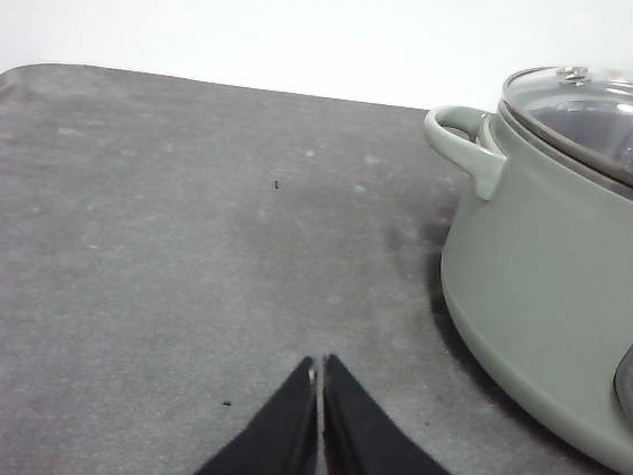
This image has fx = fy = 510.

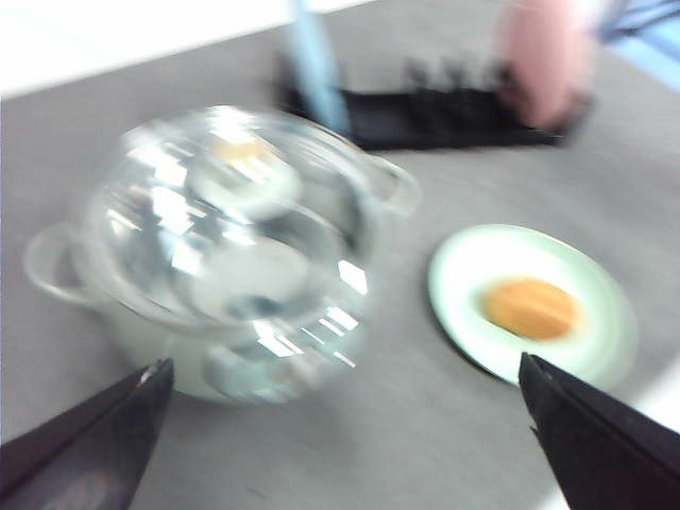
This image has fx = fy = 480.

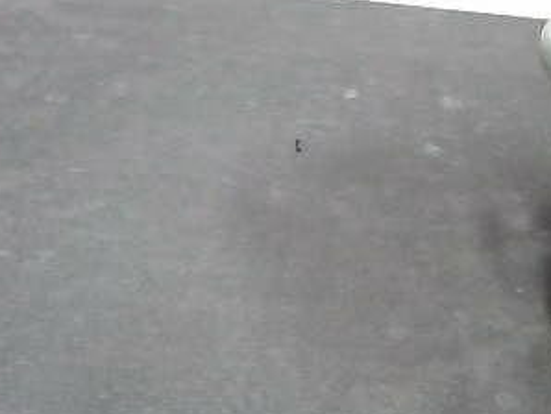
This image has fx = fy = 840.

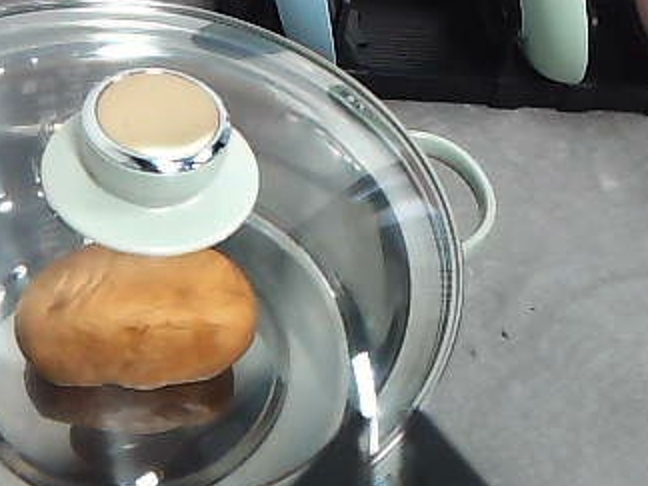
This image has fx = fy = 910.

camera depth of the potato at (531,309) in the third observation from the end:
0.48 meters
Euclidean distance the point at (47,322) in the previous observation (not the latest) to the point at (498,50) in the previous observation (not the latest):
0.43 meters
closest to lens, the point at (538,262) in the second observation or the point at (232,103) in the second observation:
the point at (538,262) in the second observation
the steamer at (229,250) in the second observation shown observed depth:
0.49 meters
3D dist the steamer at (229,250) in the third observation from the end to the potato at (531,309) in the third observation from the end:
0.31 meters
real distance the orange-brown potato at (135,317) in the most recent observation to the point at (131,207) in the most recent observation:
0.08 meters
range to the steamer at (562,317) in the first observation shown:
0.22 meters
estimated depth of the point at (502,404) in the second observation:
0.46 meters
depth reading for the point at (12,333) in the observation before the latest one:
0.32 meters
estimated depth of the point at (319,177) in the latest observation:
0.42 meters
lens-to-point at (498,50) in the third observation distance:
0.64 meters
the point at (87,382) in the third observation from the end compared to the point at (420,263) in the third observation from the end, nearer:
the point at (87,382) in the third observation from the end
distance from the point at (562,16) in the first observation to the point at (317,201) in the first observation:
0.45 meters
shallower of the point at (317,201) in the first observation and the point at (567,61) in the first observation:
the point at (317,201) in the first observation
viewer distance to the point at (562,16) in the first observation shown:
0.65 meters
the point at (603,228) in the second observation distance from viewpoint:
0.62 meters
